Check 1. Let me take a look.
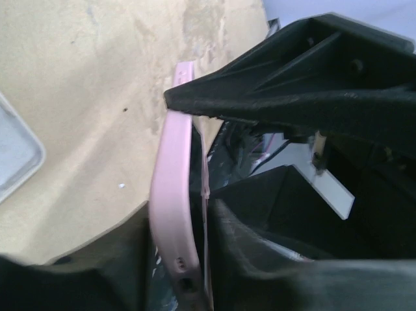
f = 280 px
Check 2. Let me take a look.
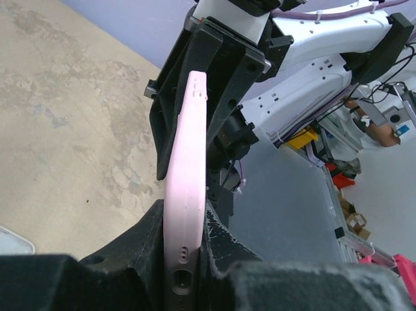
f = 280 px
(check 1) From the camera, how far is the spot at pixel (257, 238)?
9.1 centimeters.
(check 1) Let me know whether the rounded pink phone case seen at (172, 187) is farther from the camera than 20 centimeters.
No.
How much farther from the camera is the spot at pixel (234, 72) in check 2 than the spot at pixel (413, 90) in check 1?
13.2 centimeters.
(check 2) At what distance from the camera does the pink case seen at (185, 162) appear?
9.3 centimeters.
